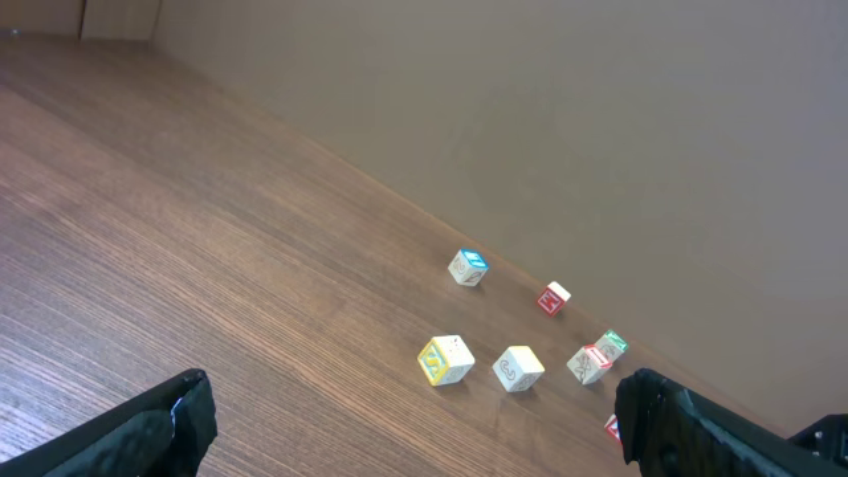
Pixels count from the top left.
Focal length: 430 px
1. Distance from the jaw tips to the small wooden cube at (520, 369) along the approach axis?
9 in
2. How much lateral travel brings the tool tip in line with the small wooden cube at (520, 369)?
Right: 3 in
